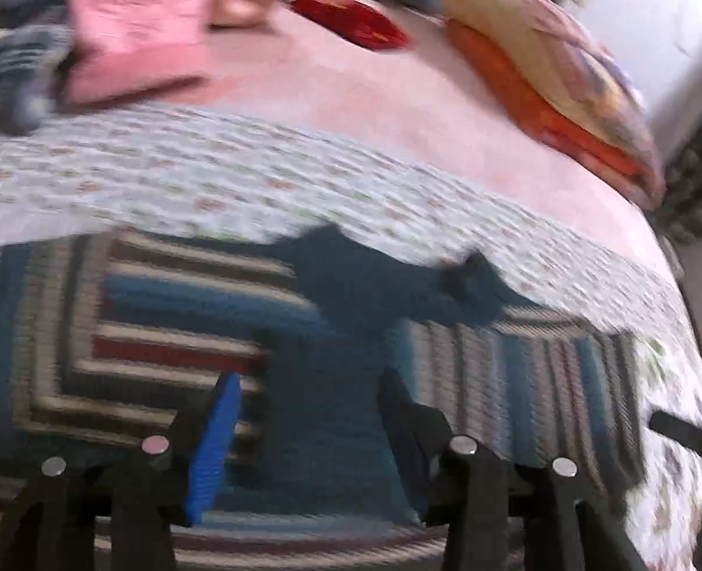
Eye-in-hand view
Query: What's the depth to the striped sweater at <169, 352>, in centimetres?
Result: 18.0 centimetres
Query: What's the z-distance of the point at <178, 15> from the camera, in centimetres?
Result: 27.2 centimetres
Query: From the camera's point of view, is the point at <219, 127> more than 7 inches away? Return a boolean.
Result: True
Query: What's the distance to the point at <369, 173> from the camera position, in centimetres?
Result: 32.9 centimetres
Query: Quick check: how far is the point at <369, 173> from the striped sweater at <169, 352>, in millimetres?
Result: 241 millimetres
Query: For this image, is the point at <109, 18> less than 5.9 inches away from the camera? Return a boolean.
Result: False
